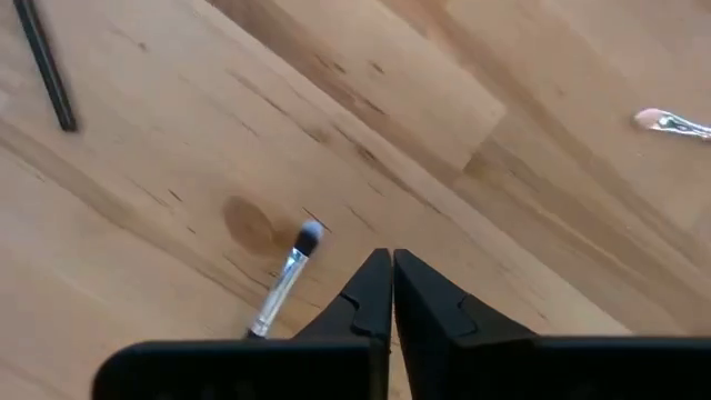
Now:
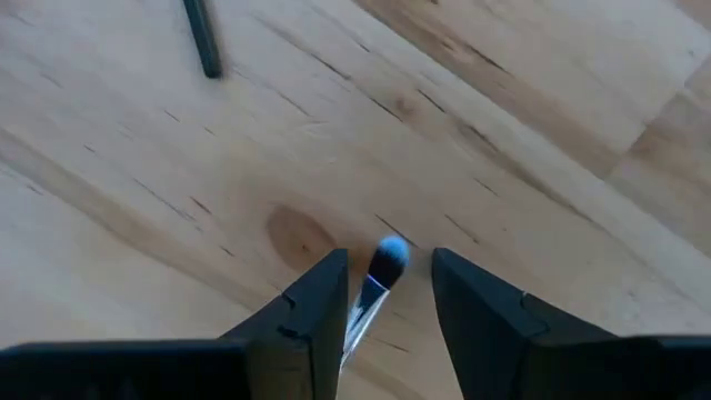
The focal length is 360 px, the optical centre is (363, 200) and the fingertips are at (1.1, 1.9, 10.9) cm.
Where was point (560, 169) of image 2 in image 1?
[422, 180]
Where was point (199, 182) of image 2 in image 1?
[176, 178]
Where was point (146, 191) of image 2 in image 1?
[133, 183]
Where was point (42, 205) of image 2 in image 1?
[46, 190]
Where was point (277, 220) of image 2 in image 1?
[230, 207]
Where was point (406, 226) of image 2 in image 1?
[321, 214]
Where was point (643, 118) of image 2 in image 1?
[470, 150]
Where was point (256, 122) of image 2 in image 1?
[221, 139]
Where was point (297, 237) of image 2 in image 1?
[244, 220]
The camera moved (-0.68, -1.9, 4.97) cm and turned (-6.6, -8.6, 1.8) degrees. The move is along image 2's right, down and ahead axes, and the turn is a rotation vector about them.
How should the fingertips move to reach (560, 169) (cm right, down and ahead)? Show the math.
Same point in image 1: (422, 180)
Lens distortion: small
With the camera's turn undone = (422, 180) rotated by (6.6, 8.6, -1.8) degrees = (479, 134)
Shift in x = 479 - 560 = -81 px
Pixels from centre = 479 - 363 = 116 px
Depth = (focal length * move right - pixels from centre * move ahead) / shift = (360 * (-0.68) - 116 * 4.97) / (-81) = (-244.8 - 576.52) / (-81) = -821.32 / (-81) = 10.1 cm
Right of the camera = (x - centre x) * depth / focal length = (560 - 363) * 10.1 / 360 = 5.5 cm
Down from the camera = (y - centre y) * depth / focal length = (169 - 200) * 10.1 / 360 = -0.9 cm
From the fingertips = (right, down, depth) - fingertips = (5.5, -0.9, 10.1) - (1.1, 1.9, 10.9) = (4.4, -2.8, -0.8) cm
Would the fingertips close on that exact spot? no
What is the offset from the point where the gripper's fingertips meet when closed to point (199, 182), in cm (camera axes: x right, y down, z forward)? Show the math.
Same point in image 1: (176, 178)
Lens distortion: small
With the camera's turn undone = (176, 178) rotated by (6.6, 8.6, -1.8) degrees = (237, 143)
Shift in y = 143 - 182 = -39 px
Pixels from centre = 143 - 200 = -57 px
Depth = (focal length * move down - pixels from centre * move ahead) / shift = (360 * (-1.9) - (-57) * 4.97) / (-39) = (-684 - (-283.29)) / (-39) = -400.71 / (-39) = 10.3 cm
Right of the camera = (x - centre x) * depth / focal length = (199 - 363) * 10.3 / 360 = -4.7 cm
Down from the camera = (y - centre y) * depth / focal length = (182 - 200) * 10.3 / 360 = -0.5 cm
From the fingertips = (right, down, depth) - fingertips = (-4.7, -0.5, 10.3) - (1.1, 1.9, 10.9) = (-5.8, -2.4, -0.6) cm
Would the fingertips close on that exact spot? no
